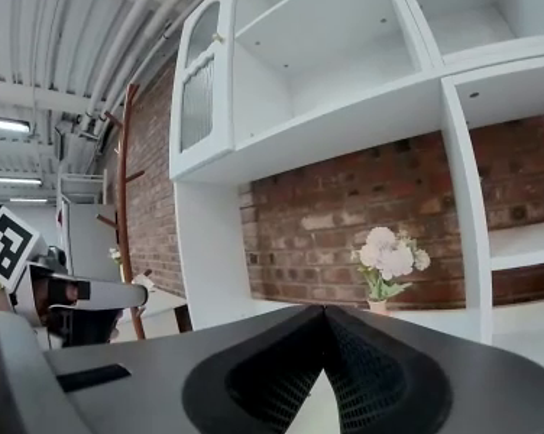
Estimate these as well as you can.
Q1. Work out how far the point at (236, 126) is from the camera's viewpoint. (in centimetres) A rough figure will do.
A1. About 48 centimetres

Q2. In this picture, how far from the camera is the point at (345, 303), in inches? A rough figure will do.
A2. About 25 inches

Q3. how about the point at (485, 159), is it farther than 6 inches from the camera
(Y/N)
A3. Y

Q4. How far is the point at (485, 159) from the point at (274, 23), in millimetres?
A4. About 630 millimetres

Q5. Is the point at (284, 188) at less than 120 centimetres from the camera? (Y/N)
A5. Y

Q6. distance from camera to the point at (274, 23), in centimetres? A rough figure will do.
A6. About 44 centimetres

